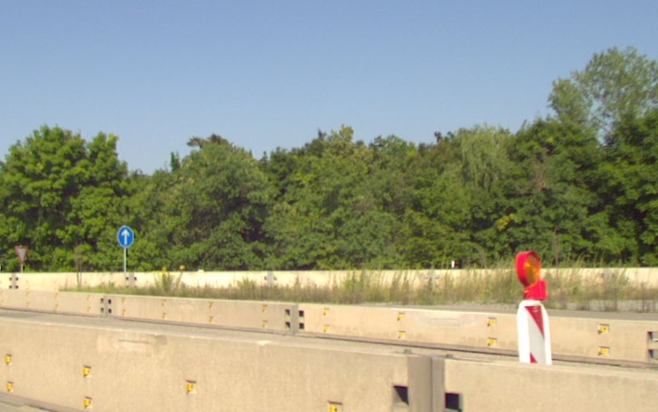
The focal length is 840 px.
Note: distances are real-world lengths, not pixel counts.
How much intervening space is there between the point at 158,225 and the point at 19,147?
9.32 meters

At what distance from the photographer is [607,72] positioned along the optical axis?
48361 millimetres

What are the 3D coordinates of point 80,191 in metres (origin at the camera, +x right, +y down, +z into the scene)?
(-14.15, -0.79, 46.36)

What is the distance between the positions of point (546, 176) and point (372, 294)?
20.4m

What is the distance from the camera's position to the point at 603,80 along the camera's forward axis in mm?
50601

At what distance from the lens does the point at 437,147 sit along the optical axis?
249ft

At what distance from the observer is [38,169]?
149 feet

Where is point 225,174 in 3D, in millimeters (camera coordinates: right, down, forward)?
(-5163, -1547, 41347)

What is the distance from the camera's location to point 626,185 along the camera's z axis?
42.0m

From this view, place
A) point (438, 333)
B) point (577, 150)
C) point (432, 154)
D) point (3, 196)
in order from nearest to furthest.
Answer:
point (438, 333) < point (577, 150) < point (3, 196) < point (432, 154)

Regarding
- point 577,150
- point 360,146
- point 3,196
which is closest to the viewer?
point 577,150

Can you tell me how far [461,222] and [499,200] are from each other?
216 cm

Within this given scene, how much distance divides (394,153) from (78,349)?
6680 cm

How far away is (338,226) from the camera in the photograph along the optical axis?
136 ft

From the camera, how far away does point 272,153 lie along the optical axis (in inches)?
2580

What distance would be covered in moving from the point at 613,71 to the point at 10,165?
112 ft

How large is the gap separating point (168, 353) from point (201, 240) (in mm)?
41597

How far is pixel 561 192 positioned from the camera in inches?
1603

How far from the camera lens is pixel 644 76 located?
4681cm

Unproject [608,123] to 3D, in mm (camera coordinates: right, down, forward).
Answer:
(15278, -4383, 49342)

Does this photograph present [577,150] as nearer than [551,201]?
No

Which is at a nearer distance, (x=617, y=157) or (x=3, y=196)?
(x=617, y=157)

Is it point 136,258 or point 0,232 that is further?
point 0,232
